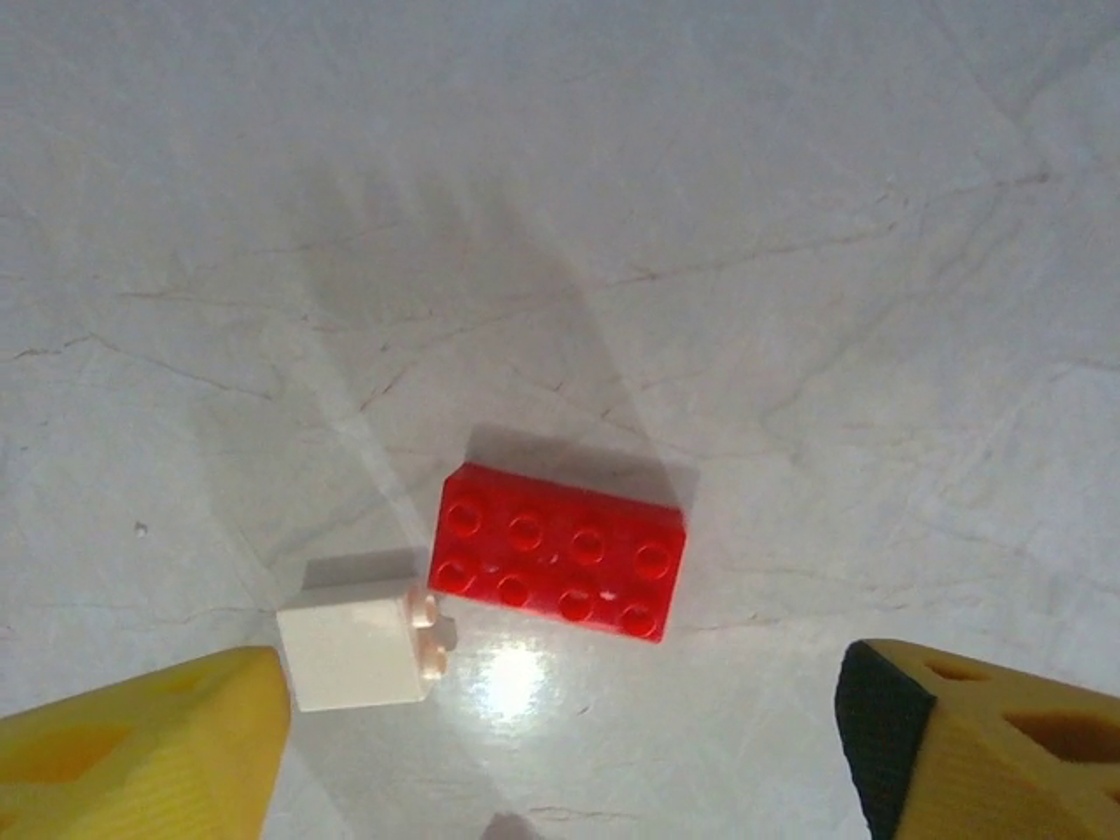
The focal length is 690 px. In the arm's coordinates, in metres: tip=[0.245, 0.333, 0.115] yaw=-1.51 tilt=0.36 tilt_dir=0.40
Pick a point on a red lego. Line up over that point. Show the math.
Red lego: pixel (538, 546)
Going straight down, the gripper lands at: (601, 524)
Offset right in the image ≈ -0.016 m
Offset up in the image ≈ -0.005 m
Image right, in the arm's axes = (cos(yaw), sin(yaw)) = (cos(-1.51), sin(-1.51)) = (0.061, -0.998)
Image up, in the arm's axes = (-sin(yaw), cos(yaw)) = (0.998, 0.061)
Move = offset right × image right + offset up × image up = -0.016 × (0.061, -0.998) + (-0.005) × (0.998, 0.061) = (-0.006, 0.016) m
New position = tip + move = (0.245, 0.333) + (-0.006, 0.016) = (0.239, 0.349) m
Length of the move = √((-0.006)² + 0.016²) = 0.017 m
Lined up to begin with (within 0.02 m)? 0.017 < 0.02, so yes
